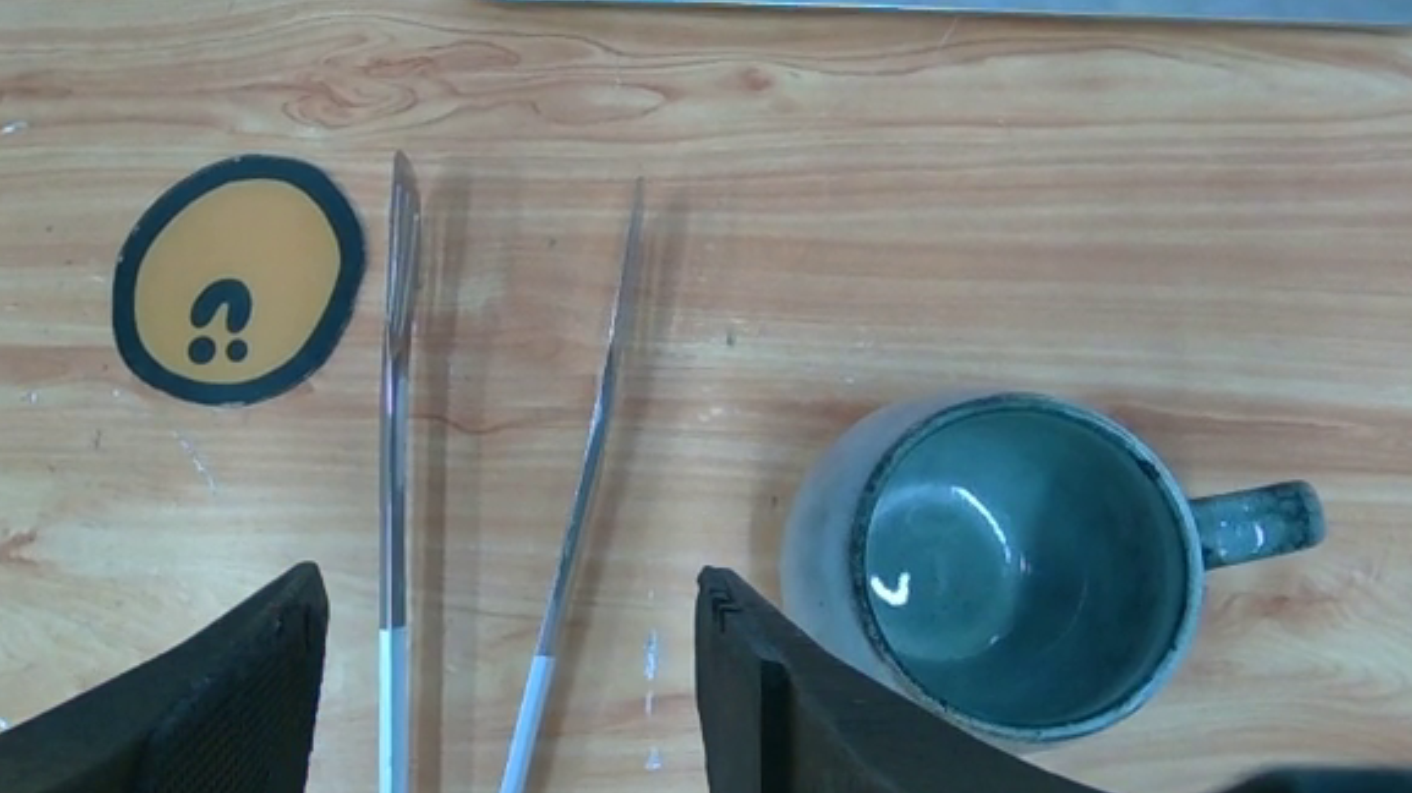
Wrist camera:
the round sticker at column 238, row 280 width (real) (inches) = 3.4
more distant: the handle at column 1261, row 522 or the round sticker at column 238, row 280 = round sticker
